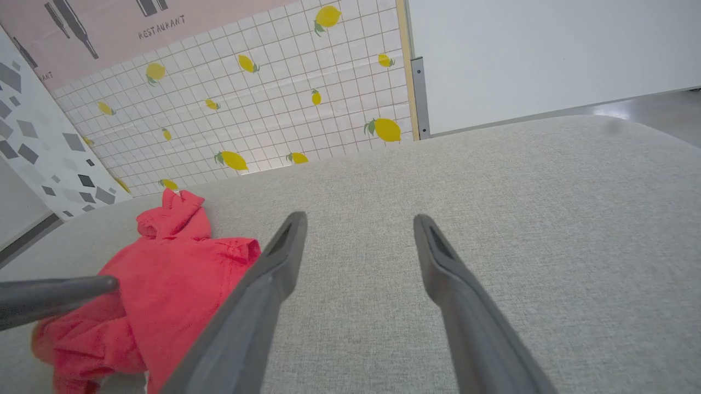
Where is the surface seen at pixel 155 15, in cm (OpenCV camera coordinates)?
(-57.3, -52.6, 76.4)

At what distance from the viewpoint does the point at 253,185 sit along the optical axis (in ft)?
1.373

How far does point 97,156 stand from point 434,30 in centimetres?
136.5

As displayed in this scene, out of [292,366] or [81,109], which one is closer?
[292,366]

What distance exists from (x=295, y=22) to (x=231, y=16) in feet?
0.601

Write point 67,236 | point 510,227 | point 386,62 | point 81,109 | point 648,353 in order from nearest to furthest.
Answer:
1. point 648,353
2. point 510,227
3. point 67,236
4. point 386,62
5. point 81,109

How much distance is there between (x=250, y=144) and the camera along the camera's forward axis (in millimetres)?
978

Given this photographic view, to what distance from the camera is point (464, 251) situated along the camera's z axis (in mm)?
215

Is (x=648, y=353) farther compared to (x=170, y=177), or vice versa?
(x=170, y=177)

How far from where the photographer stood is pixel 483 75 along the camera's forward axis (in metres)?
0.951

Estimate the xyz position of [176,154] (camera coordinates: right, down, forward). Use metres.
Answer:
(-0.669, -0.153, 1.024)

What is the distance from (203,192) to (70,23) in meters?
0.894

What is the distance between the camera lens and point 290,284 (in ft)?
0.285

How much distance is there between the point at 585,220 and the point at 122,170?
1432 millimetres

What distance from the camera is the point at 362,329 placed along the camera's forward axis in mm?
184

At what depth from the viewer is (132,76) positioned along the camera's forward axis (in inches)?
34.11

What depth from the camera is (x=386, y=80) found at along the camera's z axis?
2.680 feet

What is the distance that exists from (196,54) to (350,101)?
49.5 centimetres

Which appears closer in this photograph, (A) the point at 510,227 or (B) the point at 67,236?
(A) the point at 510,227

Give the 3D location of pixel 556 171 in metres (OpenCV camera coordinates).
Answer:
(0.212, -0.024, 0.277)

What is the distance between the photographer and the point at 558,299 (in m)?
0.171

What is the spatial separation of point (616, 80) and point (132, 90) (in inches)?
66.10

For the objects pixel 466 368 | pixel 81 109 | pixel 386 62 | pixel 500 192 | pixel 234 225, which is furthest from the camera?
pixel 81 109
